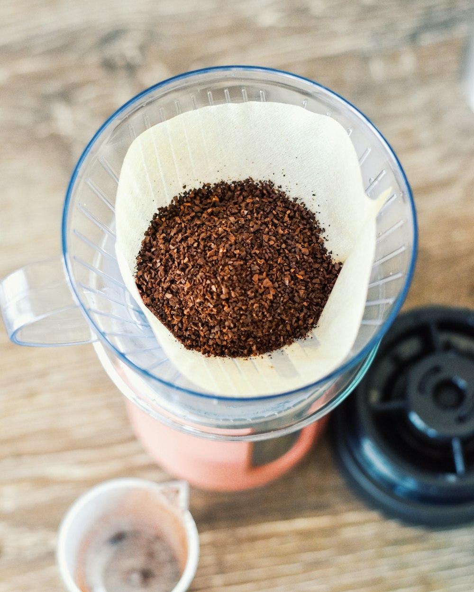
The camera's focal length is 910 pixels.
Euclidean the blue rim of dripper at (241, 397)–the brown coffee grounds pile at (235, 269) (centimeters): 4
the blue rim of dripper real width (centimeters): 12
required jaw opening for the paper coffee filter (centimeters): 10
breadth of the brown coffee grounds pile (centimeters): 7
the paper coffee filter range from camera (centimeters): 33
